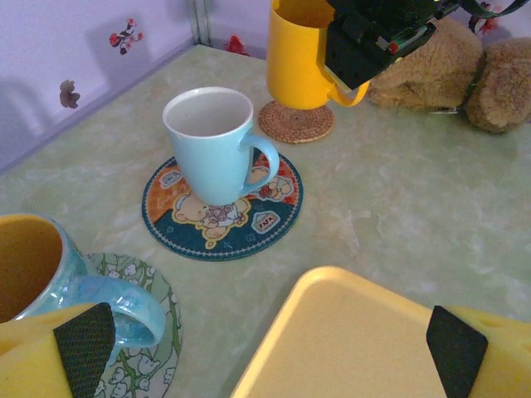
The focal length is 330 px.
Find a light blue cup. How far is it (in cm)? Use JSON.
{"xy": [214, 145], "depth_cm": 27.9}
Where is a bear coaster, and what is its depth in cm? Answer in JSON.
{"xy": [250, 228], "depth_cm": 33.9}
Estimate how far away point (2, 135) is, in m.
0.416
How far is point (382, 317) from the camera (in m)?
0.273
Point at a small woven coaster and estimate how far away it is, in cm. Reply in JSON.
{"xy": [296, 124], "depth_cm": 45.2}
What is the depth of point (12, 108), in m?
0.417
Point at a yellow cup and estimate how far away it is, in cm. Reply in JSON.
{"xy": [300, 54], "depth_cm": 29.7}
